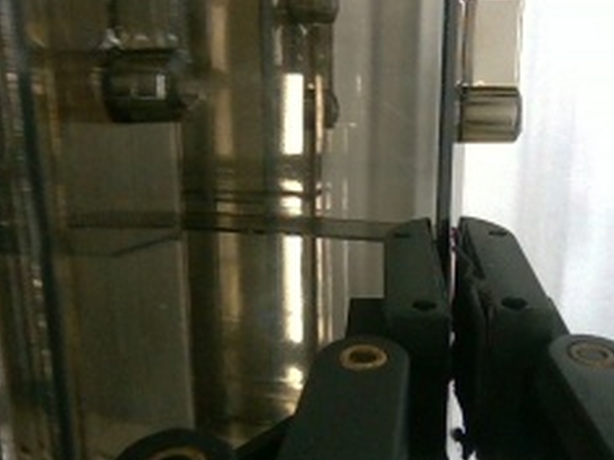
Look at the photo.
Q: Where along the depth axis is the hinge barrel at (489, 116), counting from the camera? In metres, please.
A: 0.086m
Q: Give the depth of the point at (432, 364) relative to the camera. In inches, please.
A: 3.0in
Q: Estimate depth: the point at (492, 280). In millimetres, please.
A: 82mm
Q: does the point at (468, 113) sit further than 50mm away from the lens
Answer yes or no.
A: Yes
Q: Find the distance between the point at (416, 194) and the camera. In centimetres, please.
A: 14.6cm
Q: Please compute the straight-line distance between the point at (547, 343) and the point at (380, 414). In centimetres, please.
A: 2.6cm
